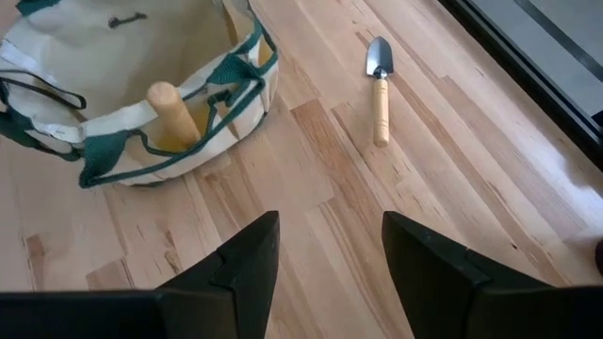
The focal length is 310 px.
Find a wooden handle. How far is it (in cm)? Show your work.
Pixel: (164, 99)
Edges: (163, 121), (185, 106)
Apparent span = √((185 − 163)² + (121 − 106)²) = 27 px
True span ≈ 1.6 cm
Depth = focal length × true span / apparent span = 310 × 1.6 / 27 = 18.4 cm
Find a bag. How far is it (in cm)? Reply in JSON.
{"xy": [89, 50], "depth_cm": 26.7}
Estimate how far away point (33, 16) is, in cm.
22.8
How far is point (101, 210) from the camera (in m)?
0.325
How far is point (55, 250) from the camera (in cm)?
30.9
